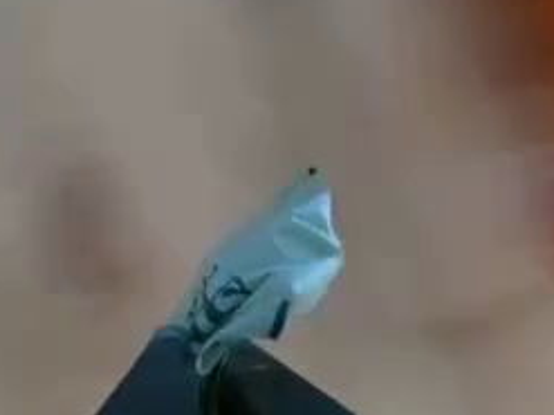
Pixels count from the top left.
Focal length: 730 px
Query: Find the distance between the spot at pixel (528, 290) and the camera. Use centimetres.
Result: ~20.7 cm
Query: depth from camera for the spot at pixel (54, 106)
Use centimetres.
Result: ~15.8 cm
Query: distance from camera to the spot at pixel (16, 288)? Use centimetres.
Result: ~14.8 cm
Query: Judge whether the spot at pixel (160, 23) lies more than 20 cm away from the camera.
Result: no
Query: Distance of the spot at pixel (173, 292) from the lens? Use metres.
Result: ~0.163 m
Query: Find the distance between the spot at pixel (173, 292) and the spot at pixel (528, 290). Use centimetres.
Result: ~9.8 cm
